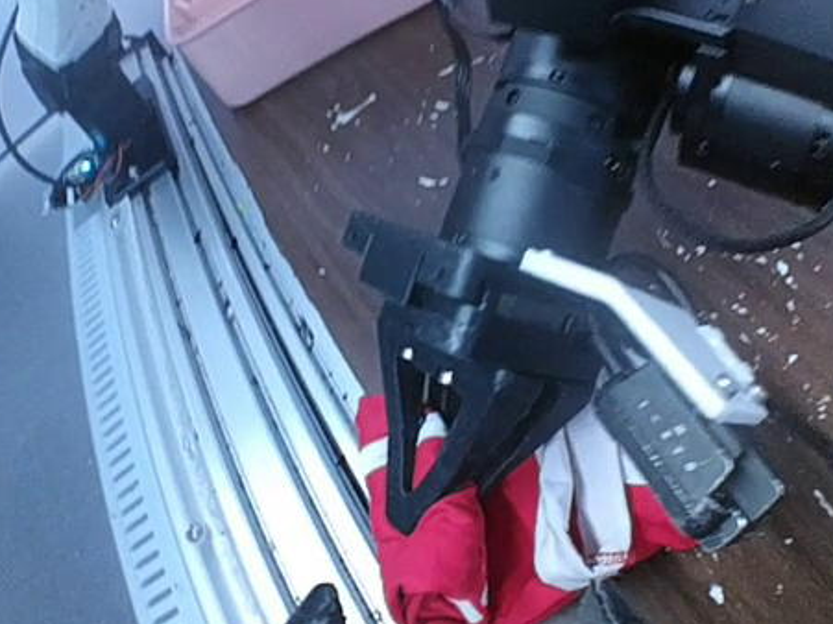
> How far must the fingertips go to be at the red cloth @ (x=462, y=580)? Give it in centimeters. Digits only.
9.9
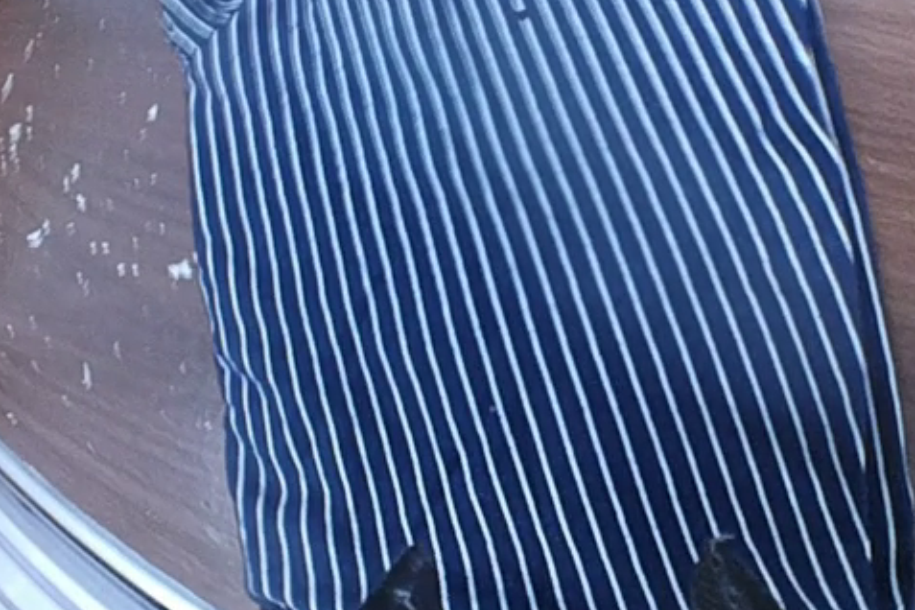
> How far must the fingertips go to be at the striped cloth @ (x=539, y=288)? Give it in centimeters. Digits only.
7.7
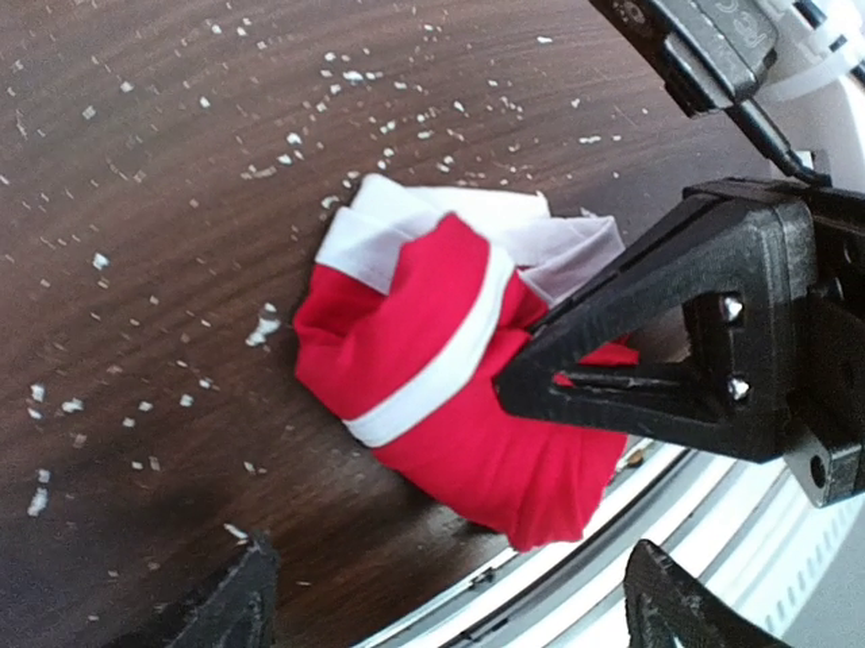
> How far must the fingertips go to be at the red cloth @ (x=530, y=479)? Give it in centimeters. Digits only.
3.5
